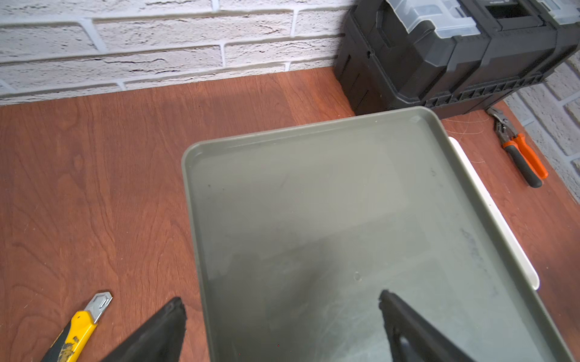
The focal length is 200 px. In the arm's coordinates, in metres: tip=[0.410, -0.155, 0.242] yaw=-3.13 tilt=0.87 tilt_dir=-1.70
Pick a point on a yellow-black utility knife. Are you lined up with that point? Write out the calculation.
Yellow-black utility knife: at (65, 350)
Spot straight below the gripper: (278, 296)
Error right in the picture ≈ -0.225 m
Error up in the picture ≈ -0.063 m
Picture right, in the arm's axes = (cos(yaw), sin(yaw)) = (cos(-3.13), sin(-3.13)) = (-1.000, -0.012)
Picture up, in the arm's axes = (-sin(yaw), cos(yaw)) = (0.012, -1.000)
Move = error right × picture right + error up × picture up = -0.225 × (-1.000, -0.012) + (-0.063) × (0.012, -1.000) = (0.224, 0.066) m
Target = tip + move = (0.410, -0.155) + (0.224, 0.066) = (0.634, -0.089) m
Distance to move = √(0.224² + 0.066²) = 0.234 m
Lined up (within 0.02 m)? 0.234 ≥ 0.02, so no
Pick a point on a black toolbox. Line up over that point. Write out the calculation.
Black toolbox: at (399, 68)
Spot straight below the gripper: (278, 296)
Error right in the picture ≈ 0.194 m
Error up in the picture ≈ 0.285 m
Picture right, in the arm's axes = (cos(yaw), sin(yaw)) = (cos(-3.13), sin(-3.13)) = (-1.000, -0.012)
Picture up, in the arm's axes = (-sin(yaw), cos(yaw)) = (0.012, -1.000)
Move = error right × picture right + error up × picture up = 0.194 × (-1.000, -0.012) + 0.285 × (0.012, -1.000) = (-0.191, -0.287) m
Target = tip + move = (0.410, -0.155) + (-0.191, -0.287) = (0.219, -0.442) m
Distance to move = √((-0.191)² + (-0.287)²) = 0.345 m
Lined up already (within 0.02 m)? 0.345 ≥ 0.02, so no
